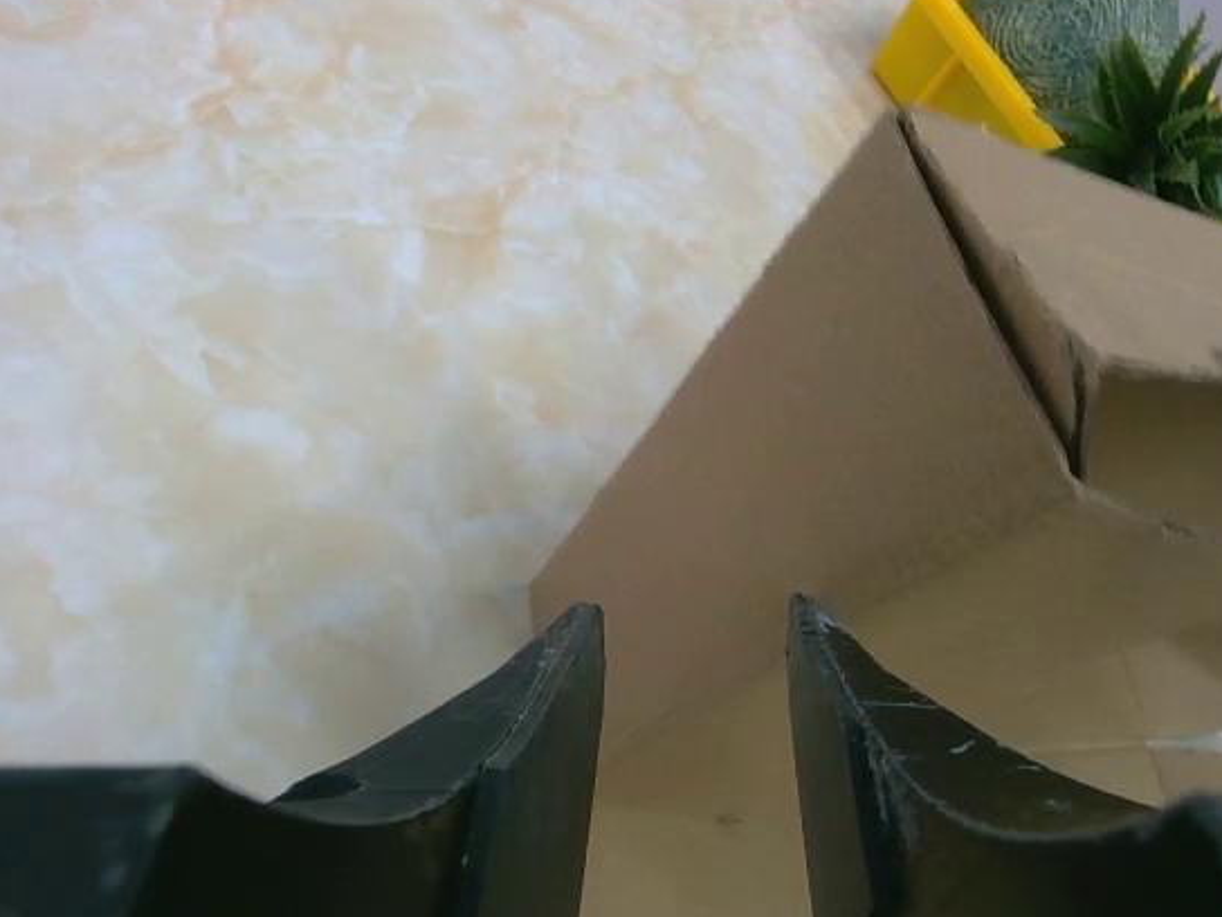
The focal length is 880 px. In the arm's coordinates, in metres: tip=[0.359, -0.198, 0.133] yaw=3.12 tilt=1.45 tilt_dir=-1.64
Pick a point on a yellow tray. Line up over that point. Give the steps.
Yellow tray: pixel (937, 64)
Where the gripper would land: (516, 789)
Gap right in the image ≈ 0.172 m
Gap up in the image ≈ 0.396 m
Image right, in the arm's axes = (cos(yaw), sin(yaw)) = (cos(3.12), sin(3.12)) = (-1.000, 0.022)
Image up, in the arm's axes = (-sin(yaw), cos(yaw)) = (-0.022, -1.000)
Move = gap right × image right + gap up × image up = 0.172 × (-1.000, 0.022) + 0.396 × (-0.022, -1.000) = (-0.181, -0.392) m
New position = tip + move = (0.359, -0.198) + (-0.181, -0.392) = (0.178, -0.590) m
Distance to move = √((-0.181)² + (-0.392)²) = 0.432 m
Lined up before the move (within 0.02 m)? 0.432 ≥ 0.02, so no
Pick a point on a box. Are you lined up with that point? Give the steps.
Box: pixel (1059, 428)
Where the gripper would land: (516, 789)
Gap right in the image ≈ 0.020 m
Gap up in the image ≈ 0.001 m
Image right, in the arm's axes = (cos(yaw), sin(yaw)) = (cos(3.12), sin(3.12)) = (-1.000, 0.022)
Image up, in the arm's axes = (-sin(yaw), cos(yaw)) = (-0.022, -1.000)
Move = gap right × image right + gap up × image up = 0.020 × (-1.000, 0.022) + 0.001 × (-0.022, -1.000) = (-0.020, -0.001) m
New position = tip + move = (0.359, -0.198) + (-0.020, -0.001) = (0.339, -0.199) m
Distance to move = √((-0.020)² + (-0.001)²) = 0.02002 m
Lined up (within 0.02 m)? 0.02002 ≥ 0.02, so no
